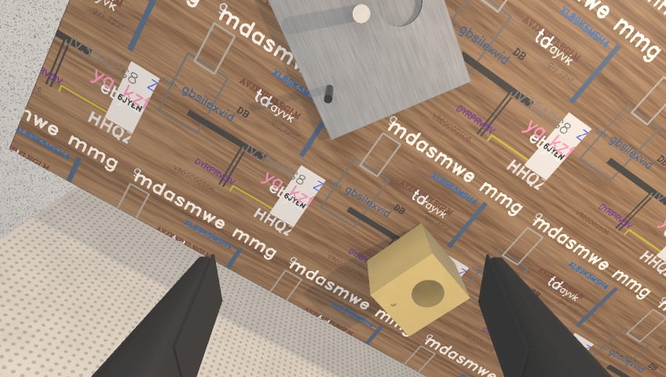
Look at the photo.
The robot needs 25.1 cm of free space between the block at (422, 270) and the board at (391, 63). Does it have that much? No.
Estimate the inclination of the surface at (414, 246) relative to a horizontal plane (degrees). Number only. 90
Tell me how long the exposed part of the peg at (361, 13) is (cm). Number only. 5.8
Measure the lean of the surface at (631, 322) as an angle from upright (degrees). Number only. 90
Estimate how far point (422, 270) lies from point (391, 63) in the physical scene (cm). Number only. 20.9
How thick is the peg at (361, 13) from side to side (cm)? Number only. 1.5
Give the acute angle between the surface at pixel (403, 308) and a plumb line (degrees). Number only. 90
